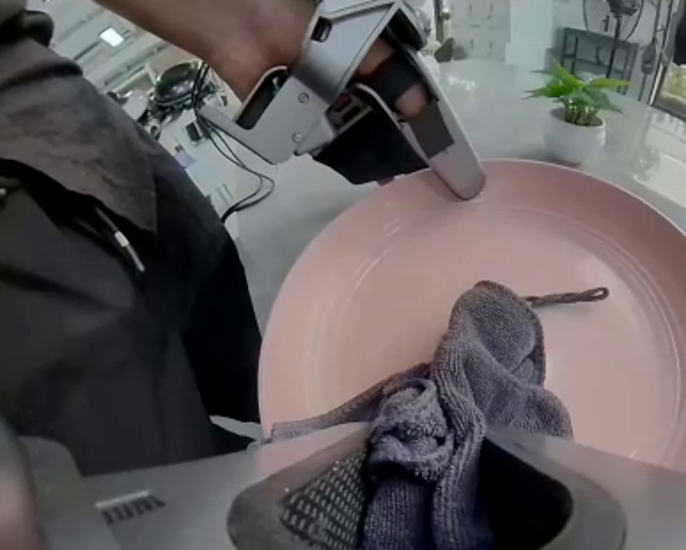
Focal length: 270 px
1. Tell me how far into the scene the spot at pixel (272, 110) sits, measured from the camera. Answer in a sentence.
The spot at pixel (272, 110) appears at a camera distance of 15.1 cm.
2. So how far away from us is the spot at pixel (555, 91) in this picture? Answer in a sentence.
The spot at pixel (555, 91) has a depth from the camera of 16.2 cm.
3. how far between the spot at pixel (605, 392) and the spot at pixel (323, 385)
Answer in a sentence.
The distance from the spot at pixel (605, 392) to the spot at pixel (323, 385) is 15.0 cm.
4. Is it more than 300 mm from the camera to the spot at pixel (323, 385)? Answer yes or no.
no
